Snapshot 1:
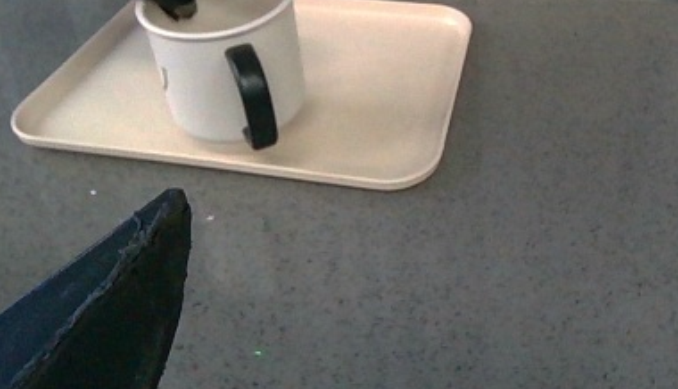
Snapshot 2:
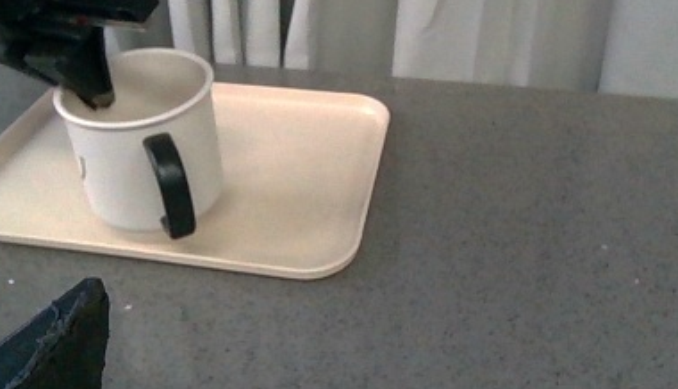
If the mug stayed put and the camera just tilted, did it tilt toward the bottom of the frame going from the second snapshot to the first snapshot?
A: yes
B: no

A

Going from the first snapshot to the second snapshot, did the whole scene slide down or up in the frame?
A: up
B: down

B

